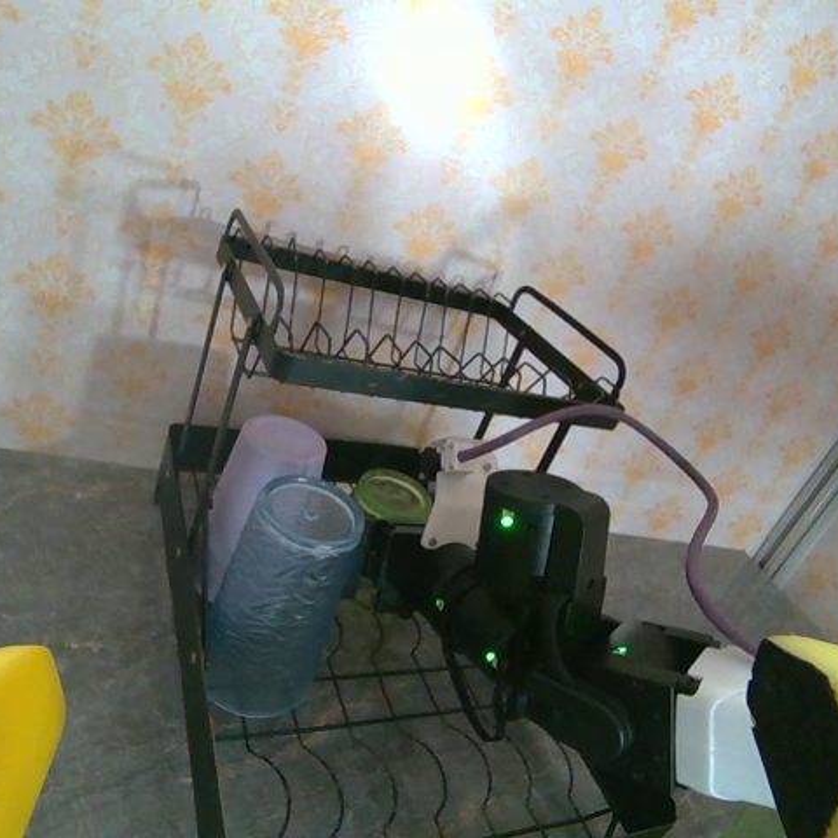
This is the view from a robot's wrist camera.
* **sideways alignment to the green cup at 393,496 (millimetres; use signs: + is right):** -12
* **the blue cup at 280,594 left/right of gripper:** left
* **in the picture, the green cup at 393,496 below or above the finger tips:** above
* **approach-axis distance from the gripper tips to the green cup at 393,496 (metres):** 0.344
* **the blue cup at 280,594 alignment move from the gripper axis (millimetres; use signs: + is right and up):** [-73, -182]
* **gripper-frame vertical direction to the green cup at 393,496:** down
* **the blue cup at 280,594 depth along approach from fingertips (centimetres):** 23.3
